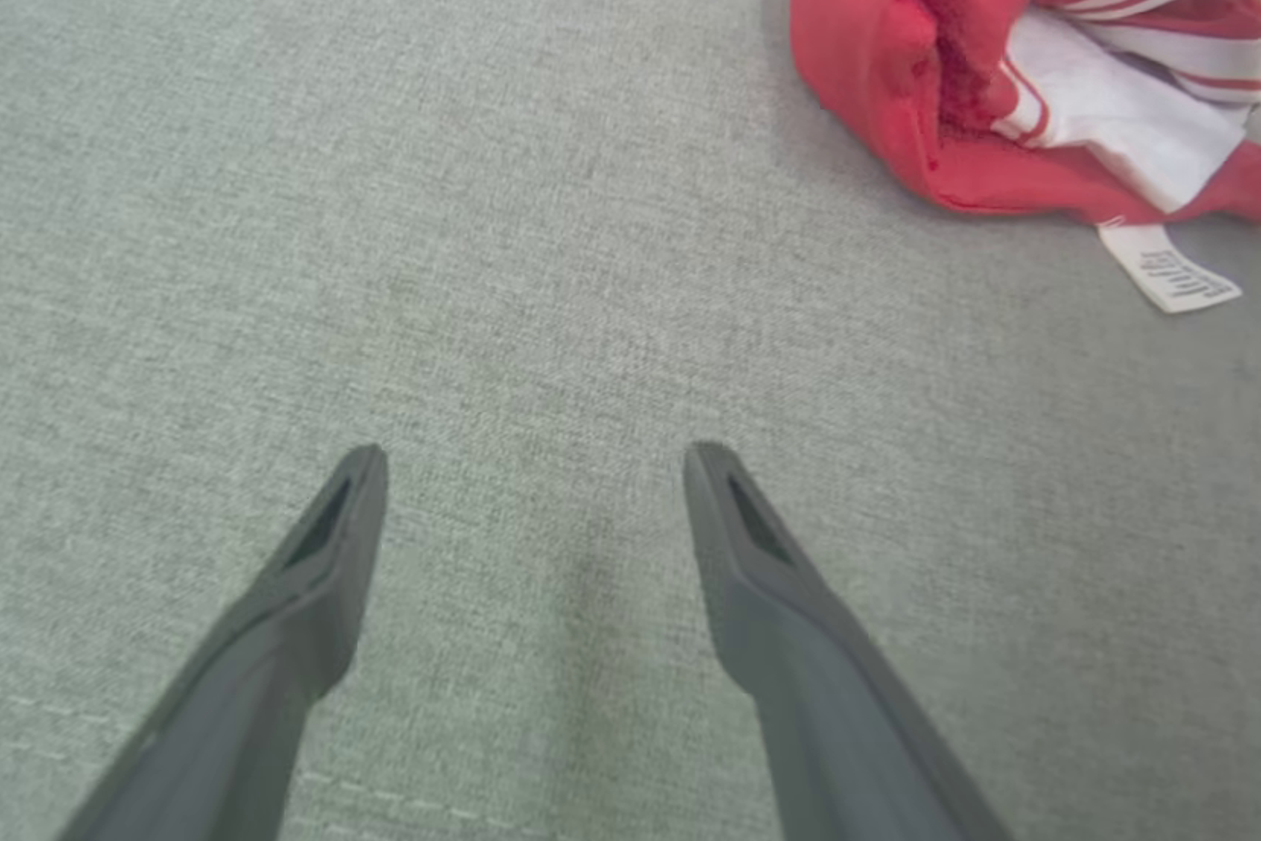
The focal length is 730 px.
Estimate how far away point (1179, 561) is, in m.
0.16
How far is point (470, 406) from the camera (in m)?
0.15
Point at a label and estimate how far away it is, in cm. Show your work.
Pixel: (1179, 286)
Edges: (1108, 225), (1209, 305)
Span in pixels = √((1209 − 1108)² + (305 − 225)²) = 129 px
True span ≈ 3.4 cm
Depth = focal length × true span / span in pixels = 730 × 3.4 / 129 = 19.2 cm
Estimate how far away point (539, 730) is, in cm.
12.6
